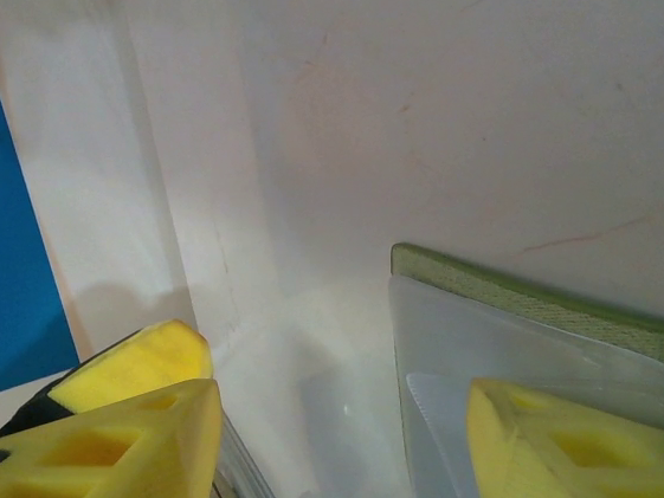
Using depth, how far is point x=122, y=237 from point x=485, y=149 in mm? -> 505 millimetres
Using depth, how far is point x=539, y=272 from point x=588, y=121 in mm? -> 30 millimetres
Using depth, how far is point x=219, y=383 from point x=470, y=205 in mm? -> 459 millimetres
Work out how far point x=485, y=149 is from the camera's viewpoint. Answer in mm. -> 93 millimetres from the camera.
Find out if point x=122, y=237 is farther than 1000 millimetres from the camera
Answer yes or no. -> No.
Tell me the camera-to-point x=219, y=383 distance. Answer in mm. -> 505 millimetres, roughly.
